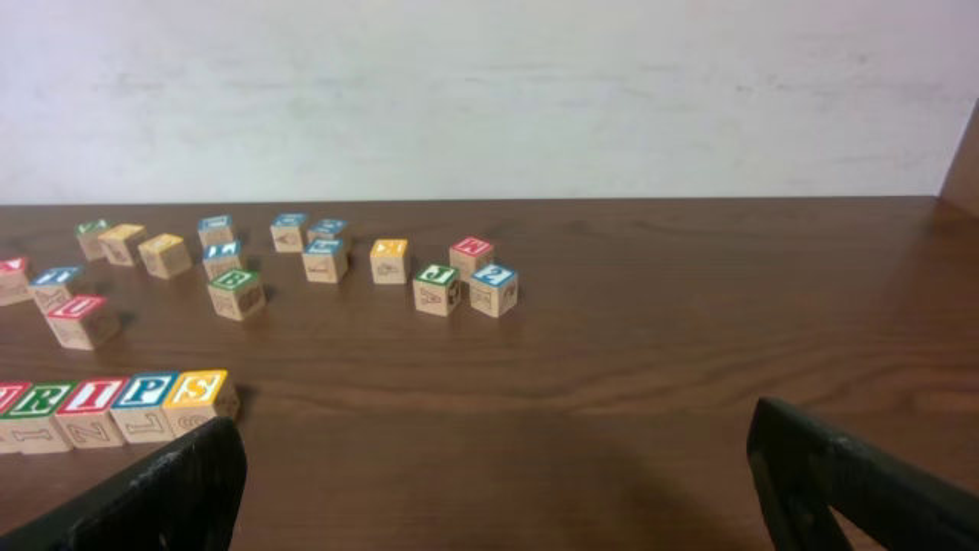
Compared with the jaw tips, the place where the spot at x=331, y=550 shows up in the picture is lower.
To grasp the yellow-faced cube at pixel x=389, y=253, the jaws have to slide left.
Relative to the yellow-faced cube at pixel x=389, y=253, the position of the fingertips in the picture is lower.
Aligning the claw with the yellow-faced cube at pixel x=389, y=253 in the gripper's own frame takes 87 millimetres left and 97 millimetres down.
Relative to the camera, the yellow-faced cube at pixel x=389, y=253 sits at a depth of 443 millimetres.
